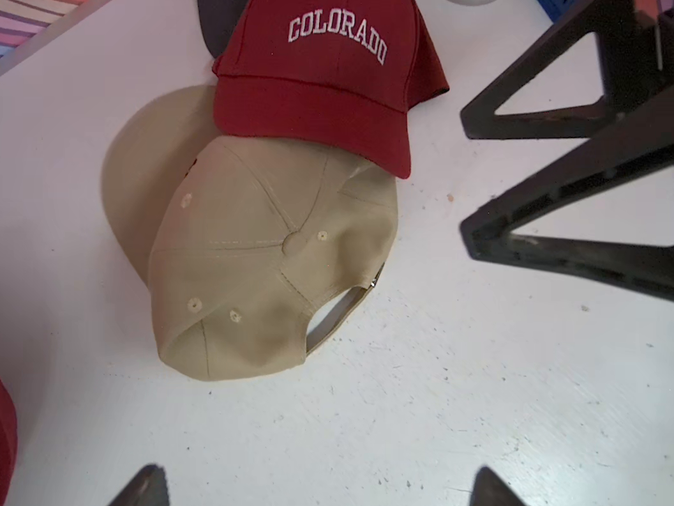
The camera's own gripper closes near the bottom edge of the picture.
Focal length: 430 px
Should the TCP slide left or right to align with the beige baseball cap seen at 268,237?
Left

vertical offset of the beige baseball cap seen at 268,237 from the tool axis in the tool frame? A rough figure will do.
Down 2 cm

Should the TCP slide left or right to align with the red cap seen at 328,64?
Right

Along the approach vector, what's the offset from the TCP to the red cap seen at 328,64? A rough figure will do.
28 cm

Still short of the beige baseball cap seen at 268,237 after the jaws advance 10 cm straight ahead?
Yep

